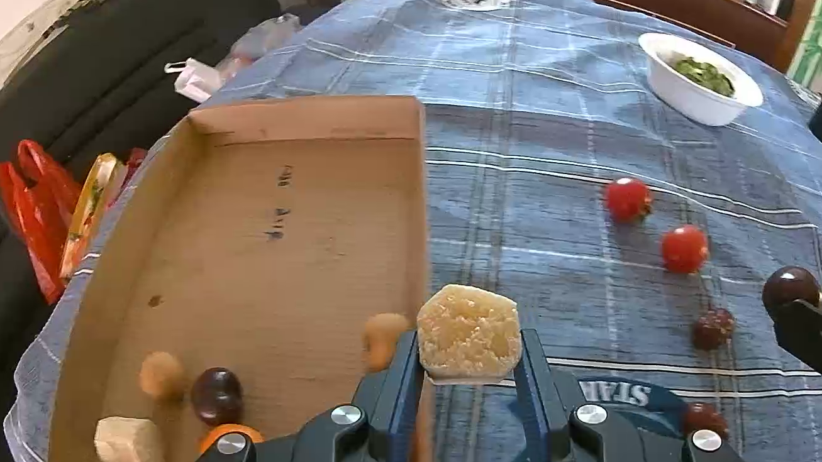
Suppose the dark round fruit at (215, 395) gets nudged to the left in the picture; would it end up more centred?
No.

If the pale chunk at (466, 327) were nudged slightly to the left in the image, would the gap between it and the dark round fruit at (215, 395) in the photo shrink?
Yes.

